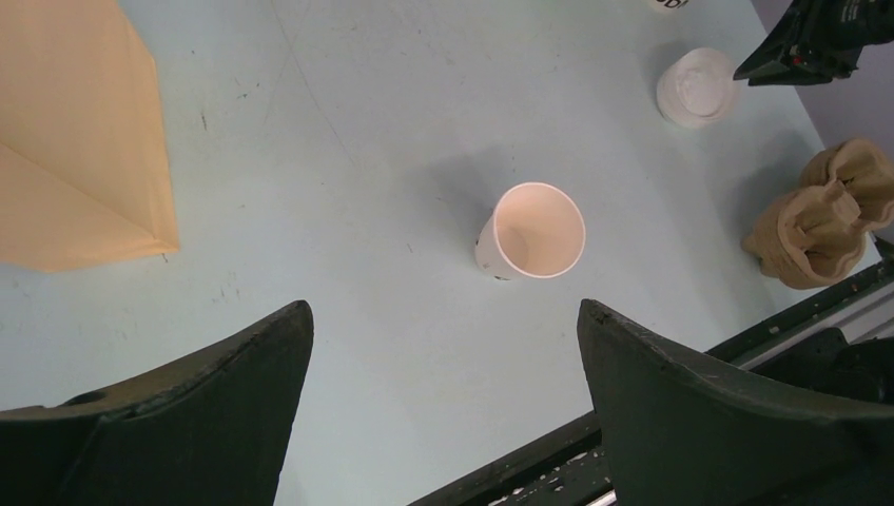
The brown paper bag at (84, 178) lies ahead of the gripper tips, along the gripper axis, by 13.1 centimeters.
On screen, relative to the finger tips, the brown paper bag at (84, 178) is higher.
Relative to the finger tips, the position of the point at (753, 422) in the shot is lower.
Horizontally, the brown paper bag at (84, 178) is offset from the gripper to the left.
